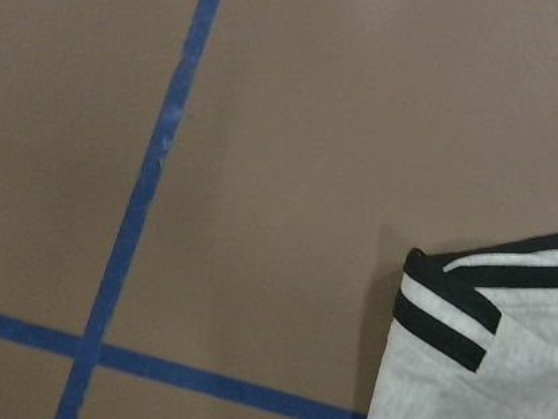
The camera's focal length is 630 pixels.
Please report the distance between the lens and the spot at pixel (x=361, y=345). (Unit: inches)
10.4 inches
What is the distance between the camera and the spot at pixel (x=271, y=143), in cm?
28.5 centimetres
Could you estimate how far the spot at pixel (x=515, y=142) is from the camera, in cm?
29.4 centimetres
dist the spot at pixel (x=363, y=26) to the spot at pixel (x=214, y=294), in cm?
14.5 centimetres
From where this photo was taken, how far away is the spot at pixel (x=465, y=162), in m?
0.290 metres
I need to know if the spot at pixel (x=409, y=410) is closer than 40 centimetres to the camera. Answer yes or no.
Yes
